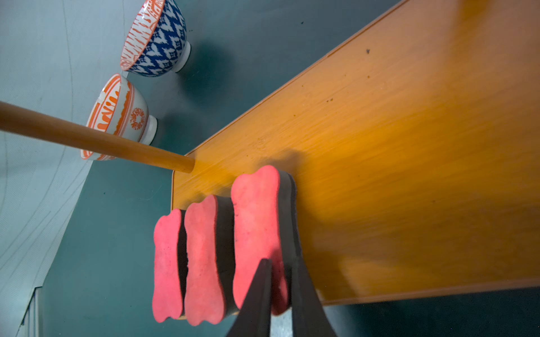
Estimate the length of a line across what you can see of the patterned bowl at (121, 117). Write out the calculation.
Actual size ≈ 9.2 cm
Opposite edges: (98, 98), (157, 121)
Size in the image = √((157 − 98)² + (121 − 98)²) = 63 px
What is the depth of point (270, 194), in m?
0.102
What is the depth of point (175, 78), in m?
0.295
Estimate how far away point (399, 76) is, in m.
0.105
